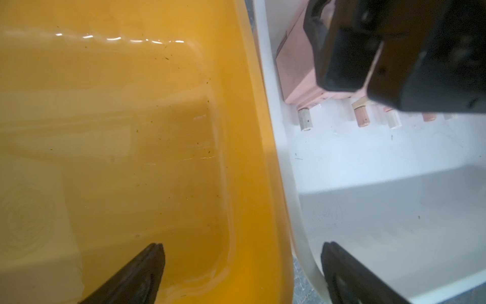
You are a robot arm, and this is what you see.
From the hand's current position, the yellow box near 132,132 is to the left.
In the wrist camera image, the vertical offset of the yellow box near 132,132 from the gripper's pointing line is thirty-eight millimetres up.
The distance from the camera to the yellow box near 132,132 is one hundred forty-five millimetres.
